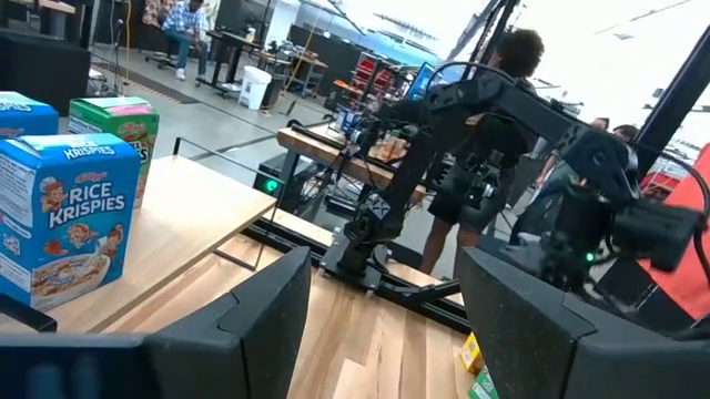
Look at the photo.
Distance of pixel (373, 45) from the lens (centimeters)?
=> 478.8 cm.
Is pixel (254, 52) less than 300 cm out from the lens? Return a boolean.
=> False
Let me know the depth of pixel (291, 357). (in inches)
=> 3.3 in.
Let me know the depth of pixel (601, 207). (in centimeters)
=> 43.0 cm.
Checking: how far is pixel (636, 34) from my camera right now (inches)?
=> 162.5 in.
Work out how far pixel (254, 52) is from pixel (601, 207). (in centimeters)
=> 534.8 cm.
